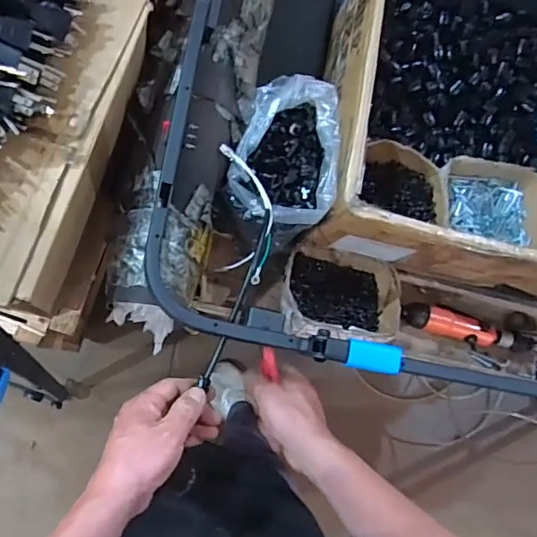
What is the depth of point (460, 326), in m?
0.82
